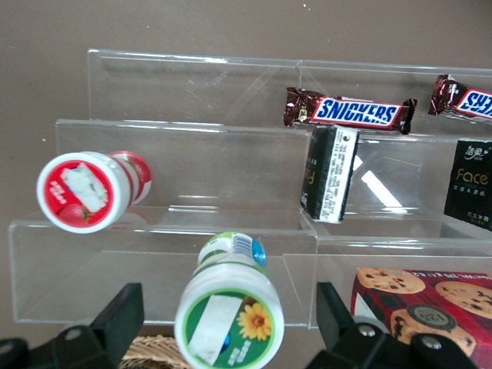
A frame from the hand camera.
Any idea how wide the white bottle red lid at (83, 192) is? Approximately 2.1 inches.
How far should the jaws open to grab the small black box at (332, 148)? It's about 1.6 inches across.
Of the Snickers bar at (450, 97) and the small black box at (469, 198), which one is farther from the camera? The Snickers bar is further away.
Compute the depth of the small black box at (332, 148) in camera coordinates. The depth is 9.0 inches.
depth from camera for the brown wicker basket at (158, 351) I'd say 13.7 inches.
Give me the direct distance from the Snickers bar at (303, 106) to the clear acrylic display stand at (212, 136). ~4.3 inches
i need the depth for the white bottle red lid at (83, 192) It's about 7.6 inches away.
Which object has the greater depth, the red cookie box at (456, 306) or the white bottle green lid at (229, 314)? The red cookie box lies farther out.
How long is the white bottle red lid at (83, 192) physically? Estimated 3.3 inches.
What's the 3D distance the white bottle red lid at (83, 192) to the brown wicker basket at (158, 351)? Just about 9.7 inches.
